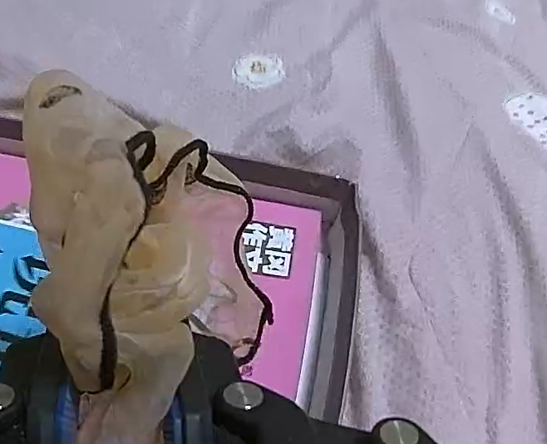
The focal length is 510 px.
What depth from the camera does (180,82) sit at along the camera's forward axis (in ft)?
1.09

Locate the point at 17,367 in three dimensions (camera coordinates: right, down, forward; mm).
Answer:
(-44, 28, 82)

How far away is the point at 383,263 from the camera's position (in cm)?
28.3

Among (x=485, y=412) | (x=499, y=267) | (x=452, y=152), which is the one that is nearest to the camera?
(x=485, y=412)

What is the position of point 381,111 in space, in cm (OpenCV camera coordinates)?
(7.6, -7.2, 34.0)

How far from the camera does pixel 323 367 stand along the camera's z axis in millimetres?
244

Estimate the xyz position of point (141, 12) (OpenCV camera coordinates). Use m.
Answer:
(-0.099, -0.167, 0.372)

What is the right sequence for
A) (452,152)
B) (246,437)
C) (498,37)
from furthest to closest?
1. (498,37)
2. (452,152)
3. (246,437)

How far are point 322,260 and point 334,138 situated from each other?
0.277ft

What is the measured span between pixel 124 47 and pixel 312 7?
6.40 inches

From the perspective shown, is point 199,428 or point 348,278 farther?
point 348,278

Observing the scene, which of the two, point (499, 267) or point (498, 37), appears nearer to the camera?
point (499, 267)

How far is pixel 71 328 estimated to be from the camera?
83mm

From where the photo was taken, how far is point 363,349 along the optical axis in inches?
10.14

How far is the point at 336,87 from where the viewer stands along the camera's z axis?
0.35m

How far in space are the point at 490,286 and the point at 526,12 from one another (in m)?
0.33

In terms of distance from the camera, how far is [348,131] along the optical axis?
1.070 feet

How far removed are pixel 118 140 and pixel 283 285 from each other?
19.1cm

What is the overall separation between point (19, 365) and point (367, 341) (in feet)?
0.67

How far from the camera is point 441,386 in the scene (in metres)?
0.25

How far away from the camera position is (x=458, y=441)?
0.771ft

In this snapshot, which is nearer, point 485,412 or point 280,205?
point 485,412

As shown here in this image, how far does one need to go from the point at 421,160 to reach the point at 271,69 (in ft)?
0.40
